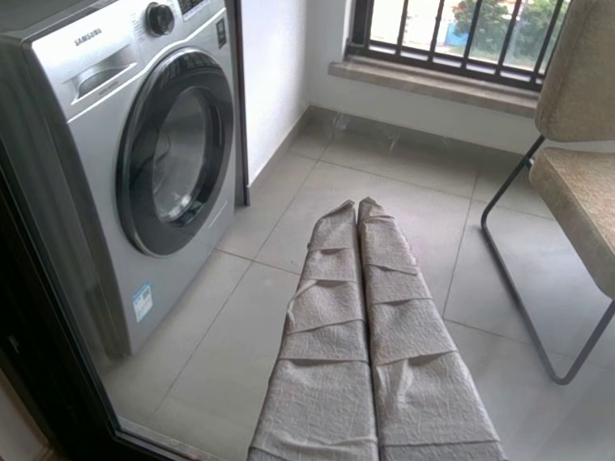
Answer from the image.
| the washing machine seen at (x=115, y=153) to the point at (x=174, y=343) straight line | 0.58 m. |
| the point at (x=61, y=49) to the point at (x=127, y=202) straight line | 0.32 m. |
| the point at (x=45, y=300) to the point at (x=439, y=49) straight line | 1.62 m. |
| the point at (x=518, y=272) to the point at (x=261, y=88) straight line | 0.96 m. |
